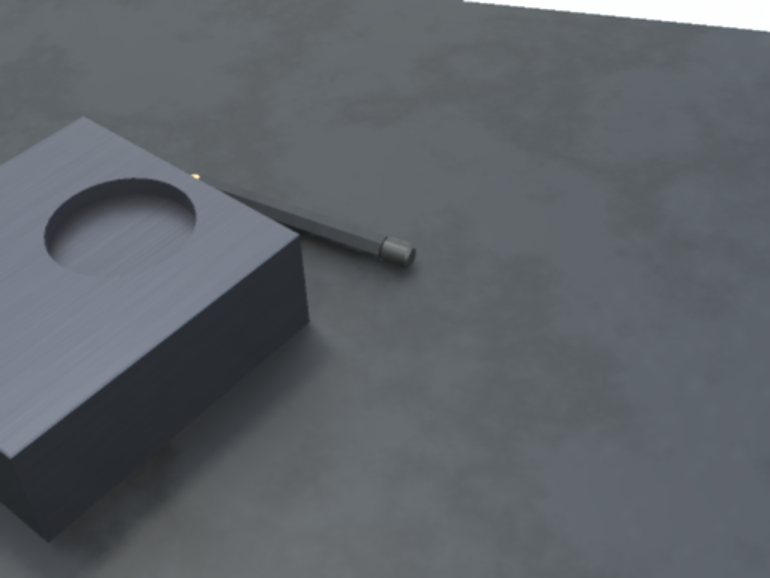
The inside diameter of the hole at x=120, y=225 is 48 mm.
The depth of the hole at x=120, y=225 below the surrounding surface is 7 mm.
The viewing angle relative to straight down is 46°.
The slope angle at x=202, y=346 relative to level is 90°.
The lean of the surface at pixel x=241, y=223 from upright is 90°.
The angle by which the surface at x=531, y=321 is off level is 0°.
